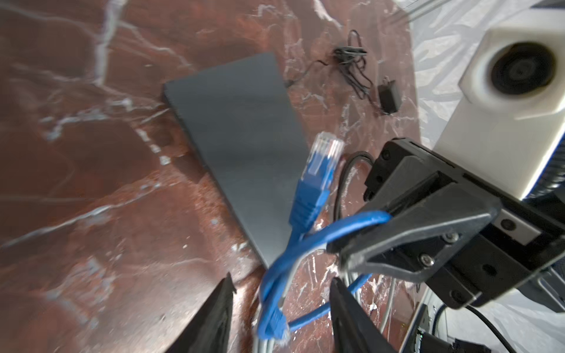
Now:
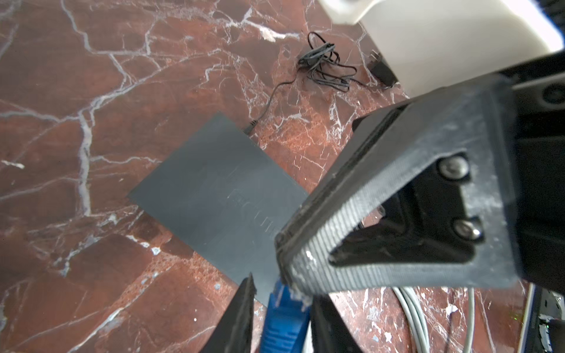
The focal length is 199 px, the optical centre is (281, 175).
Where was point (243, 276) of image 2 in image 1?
[248, 221]
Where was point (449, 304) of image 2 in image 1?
[373, 303]
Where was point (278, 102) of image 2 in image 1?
[309, 76]
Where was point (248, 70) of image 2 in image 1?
[295, 30]
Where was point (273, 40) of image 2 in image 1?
[321, 16]
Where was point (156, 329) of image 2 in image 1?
[143, 242]
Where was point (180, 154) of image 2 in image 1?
[227, 72]
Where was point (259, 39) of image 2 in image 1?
[312, 8]
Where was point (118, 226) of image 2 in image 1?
[130, 114]
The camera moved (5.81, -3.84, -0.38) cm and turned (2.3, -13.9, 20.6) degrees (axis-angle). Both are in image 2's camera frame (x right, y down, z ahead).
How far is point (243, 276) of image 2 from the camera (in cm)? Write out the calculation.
Match in image 1: (248, 221)
Lens distortion: small, but non-square pixels can throw off triangulation
Depth by eye ≈ 16.4 cm
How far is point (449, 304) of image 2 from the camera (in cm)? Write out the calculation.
Match in image 1: (373, 303)
Lens distortion: small, but non-square pixels can throw off triangulation
Depth by eye ≈ 29.0 cm
